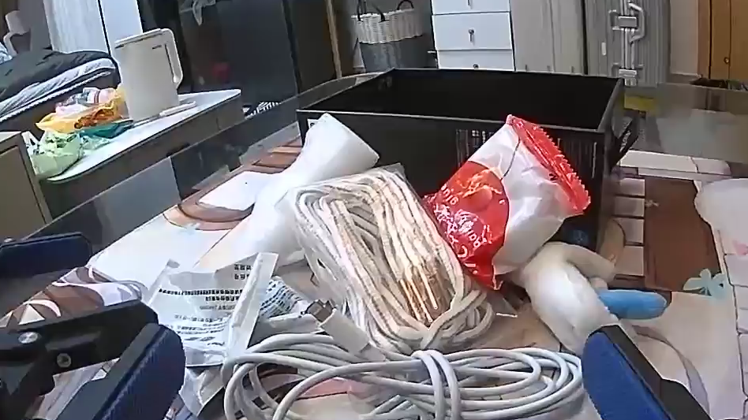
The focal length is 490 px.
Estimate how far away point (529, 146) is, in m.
0.192
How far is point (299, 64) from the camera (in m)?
2.389
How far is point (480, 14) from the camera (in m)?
1.904
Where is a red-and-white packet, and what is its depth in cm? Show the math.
Location: (511, 195)
Opposite edges: (452, 247), (560, 152)
Apparent size = sqrt((560 - 452)^2 + (247 - 152)^2) = 144 px
Real size: about 5.9 cm
Depth = focal length * real size / apparent size = 490 * 5.9 / 144 = 20.1 cm
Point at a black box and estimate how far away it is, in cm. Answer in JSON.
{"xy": [424, 121], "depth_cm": 23.6}
